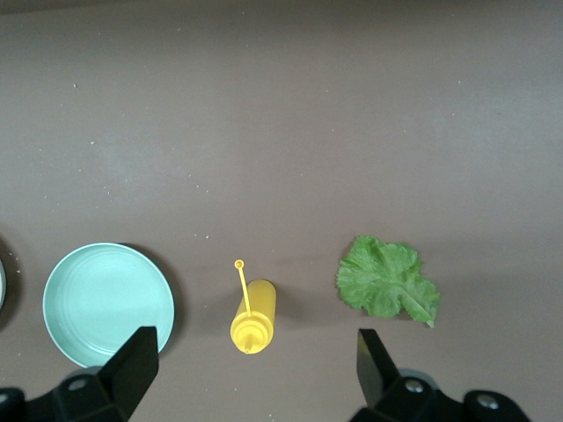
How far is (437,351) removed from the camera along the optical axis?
511 mm

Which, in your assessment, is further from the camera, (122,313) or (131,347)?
(122,313)

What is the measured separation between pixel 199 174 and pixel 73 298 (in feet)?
0.90

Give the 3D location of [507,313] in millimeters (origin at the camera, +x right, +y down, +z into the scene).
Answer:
(333, 151, 502)

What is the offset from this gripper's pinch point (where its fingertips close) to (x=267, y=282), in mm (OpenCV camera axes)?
(-13, 45, 343)

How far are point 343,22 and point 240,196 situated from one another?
0.952 ft

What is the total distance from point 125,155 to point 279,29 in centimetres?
29.2

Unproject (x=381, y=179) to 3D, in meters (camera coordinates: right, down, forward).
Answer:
(0.142, -0.048, 0.496)

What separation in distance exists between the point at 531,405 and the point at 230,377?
0.46 meters

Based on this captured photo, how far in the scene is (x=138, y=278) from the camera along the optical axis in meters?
0.52

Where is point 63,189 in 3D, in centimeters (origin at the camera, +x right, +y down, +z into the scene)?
(-33.6, -3.5, 51.7)

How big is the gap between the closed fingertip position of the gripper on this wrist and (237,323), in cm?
22.5

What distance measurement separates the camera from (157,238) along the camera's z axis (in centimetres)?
51.6

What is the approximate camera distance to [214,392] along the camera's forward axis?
1.737ft

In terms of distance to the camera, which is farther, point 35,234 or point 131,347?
point 35,234

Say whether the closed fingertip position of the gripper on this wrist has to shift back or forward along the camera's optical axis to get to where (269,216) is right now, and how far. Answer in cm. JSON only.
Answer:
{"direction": "forward", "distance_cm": 34.2}

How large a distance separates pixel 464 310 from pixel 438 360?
85mm

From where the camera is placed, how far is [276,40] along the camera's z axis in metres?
0.49

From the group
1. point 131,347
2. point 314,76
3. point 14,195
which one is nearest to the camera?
point 131,347

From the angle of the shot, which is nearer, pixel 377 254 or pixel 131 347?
pixel 131 347

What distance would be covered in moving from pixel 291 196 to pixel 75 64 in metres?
0.38

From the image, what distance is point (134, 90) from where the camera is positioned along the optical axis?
50.1cm

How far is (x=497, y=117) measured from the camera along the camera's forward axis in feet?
1.58

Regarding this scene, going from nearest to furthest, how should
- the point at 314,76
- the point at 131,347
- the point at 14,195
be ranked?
the point at 131,347, the point at 314,76, the point at 14,195

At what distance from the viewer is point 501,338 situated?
0.51 metres

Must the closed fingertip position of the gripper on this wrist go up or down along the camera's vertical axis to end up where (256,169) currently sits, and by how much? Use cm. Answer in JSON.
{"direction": "up", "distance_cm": 12.3}

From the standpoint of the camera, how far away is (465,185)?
0.49 metres
